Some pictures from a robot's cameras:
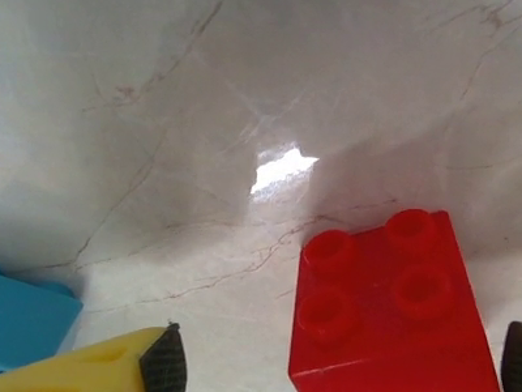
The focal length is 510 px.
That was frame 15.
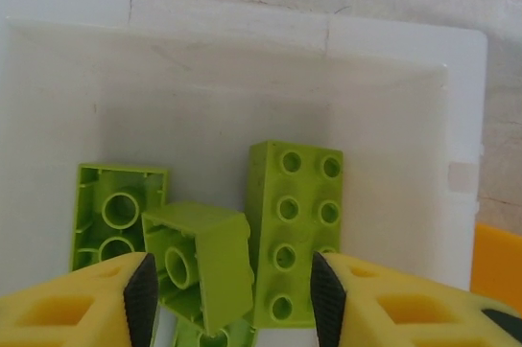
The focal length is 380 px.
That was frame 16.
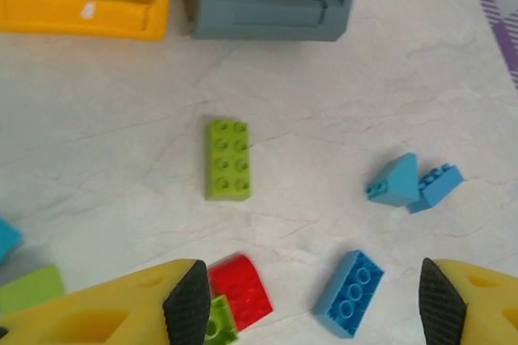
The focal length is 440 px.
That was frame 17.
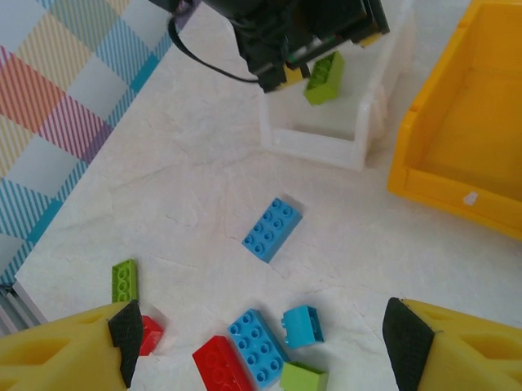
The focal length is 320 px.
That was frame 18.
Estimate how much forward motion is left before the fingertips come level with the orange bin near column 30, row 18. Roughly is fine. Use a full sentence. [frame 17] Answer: Only counting the approach direction, the orange bin near column 30, row 18 is forward of the fingertip plane by 23 cm.
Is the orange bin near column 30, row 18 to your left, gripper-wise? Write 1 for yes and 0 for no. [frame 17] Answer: 1
